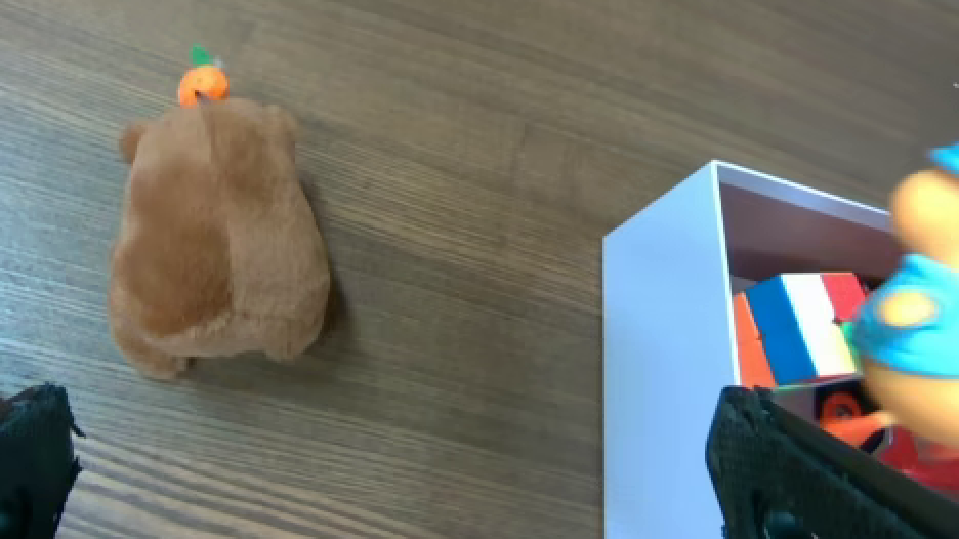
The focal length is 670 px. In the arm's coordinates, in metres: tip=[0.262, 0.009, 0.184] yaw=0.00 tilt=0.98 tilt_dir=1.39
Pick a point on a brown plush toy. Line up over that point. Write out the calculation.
Brown plush toy: pixel (218, 257)
Spot straight below the gripper: (263, 497)
Error right in the picture ≈ -0.028 m
Error up in the picture ≈ 0.067 m
Picture right, in the arm's axes = (cos(yaw), sin(yaw)) = (cos(0.00), sin(0.00)) = (1.000, 0.000)
Picture up, in the arm's axes = (-sin(yaw), cos(yaw)) = (0.000, 1.000)
Move = error right × picture right + error up × picture up = -0.028 × (1.000, 0.000) + 0.067 × (0.000, 1.000) = (-0.028, 0.067) m
Goal = tip + move = (0.262, 0.009) + (-0.028, 0.067) = (0.234, 0.076) m
Distance to move = √((-0.028)² + 0.067²) = 0.073 m
Lined up to begin with (within 0.02 m)? 0.073 ≥ 0.02, so no
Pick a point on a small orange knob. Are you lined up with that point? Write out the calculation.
Small orange knob: pixel (203, 80)
Spot straight below the gripper: (263, 497)
Error right in the picture ≈ -0.045 m
Error up in the picture ≈ 0.158 m
Picture right, in the arm's axes = (cos(yaw), sin(yaw)) = (cos(0.00), sin(0.00)) = (1.000, 0.000)
Picture up, in the arm's axes = (-sin(yaw), cos(yaw)) = (0.000, 1.000)
Move = error right × picture right + error up × picture up = -0.045 × (1.000, 0.000) + 0.158 × (0.000, 1.000) = (-0.045, 0.158) m
Goal = tip + move = (0.262, 0.009) + (-0.045, 0.158) = (0.217, 0.167) m
Distance to move = √((-0.045)² + 0.158²) = 0.164 m
Lined up (within 0.02 m)? 0.164 ≥ 0.02, so no
